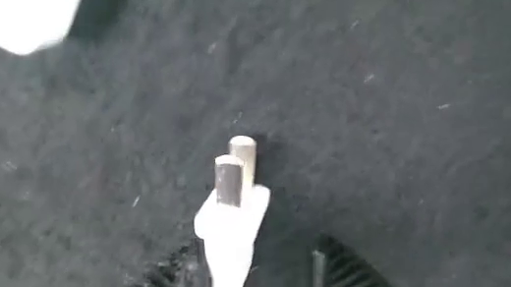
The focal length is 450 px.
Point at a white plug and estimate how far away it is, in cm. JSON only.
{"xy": [228, 220], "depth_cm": 11.1}
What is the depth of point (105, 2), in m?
0.101
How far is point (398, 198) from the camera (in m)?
0.122
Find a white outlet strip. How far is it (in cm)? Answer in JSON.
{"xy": [21, 6], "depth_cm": 8.3}
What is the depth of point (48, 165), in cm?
11.7
